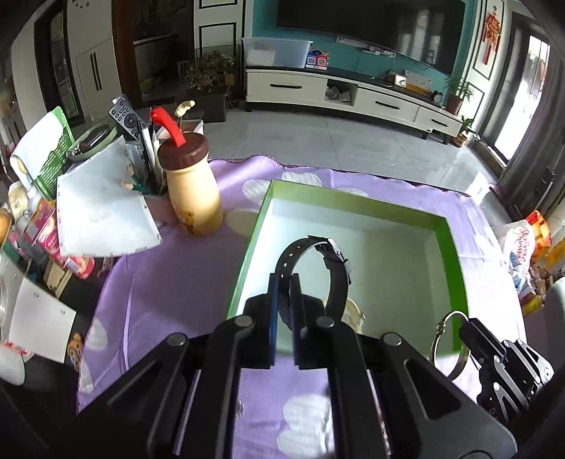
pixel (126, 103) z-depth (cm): 28
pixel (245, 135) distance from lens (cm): 136
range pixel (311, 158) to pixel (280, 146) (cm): 22
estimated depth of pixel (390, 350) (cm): 6
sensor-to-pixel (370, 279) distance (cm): 28
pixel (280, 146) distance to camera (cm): 130
